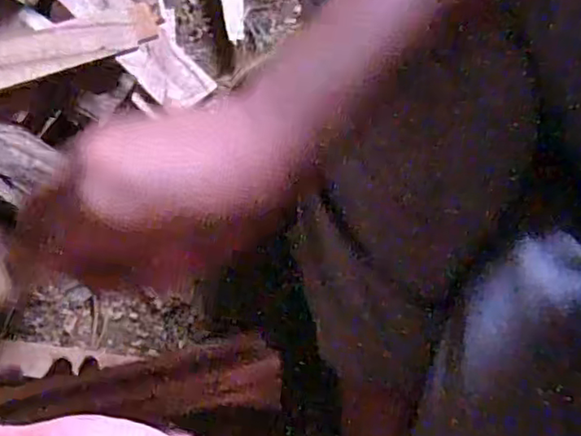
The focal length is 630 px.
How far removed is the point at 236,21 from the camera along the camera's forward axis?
0.561 meters

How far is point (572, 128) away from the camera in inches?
15.82

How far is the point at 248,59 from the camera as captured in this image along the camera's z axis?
0.580m

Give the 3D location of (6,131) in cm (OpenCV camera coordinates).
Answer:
(-20.2, -6.2, 42.0)

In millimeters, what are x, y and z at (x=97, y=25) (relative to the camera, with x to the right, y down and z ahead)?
(-143, -141, 439)

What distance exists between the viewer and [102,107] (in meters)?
0.451

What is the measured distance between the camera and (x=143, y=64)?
552 millimetres

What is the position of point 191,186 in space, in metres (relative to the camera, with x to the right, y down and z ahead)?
(-0.049, -0.016, 0.302)

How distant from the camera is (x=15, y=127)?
0.423 meters

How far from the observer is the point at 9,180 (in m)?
0.415

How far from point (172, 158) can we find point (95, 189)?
4.2 cm

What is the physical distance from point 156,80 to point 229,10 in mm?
93

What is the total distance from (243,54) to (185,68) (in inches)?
2.26

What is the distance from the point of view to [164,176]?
0.297 m

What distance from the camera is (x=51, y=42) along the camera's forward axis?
42.2 centimetres
